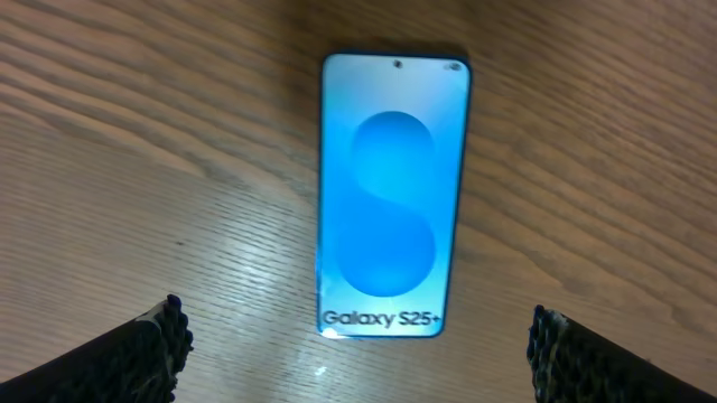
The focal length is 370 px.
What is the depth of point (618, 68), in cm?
19.2
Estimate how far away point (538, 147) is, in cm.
20.0
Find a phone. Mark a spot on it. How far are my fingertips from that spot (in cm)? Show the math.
Where the fingertips would meet: pixel (357, 330), depth ≈ 9.5 cm
Phone: pixel (394, 95), depth ≈ 17.9 cm
Ahead = object depth - fingertip depth = 17.9 - 9.5 = 8.4 cm
Right of the fingertips ≈ 1.7 cm
Down from the fingertips ≈ -8.6 cm
Straight-line distance = sqrt(ahead^2 + right^2 + down^2) = sqrt(8.4^2 + 1.7^2 + (-8.6)^2) = 12.1 cm
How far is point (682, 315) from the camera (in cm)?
23.5
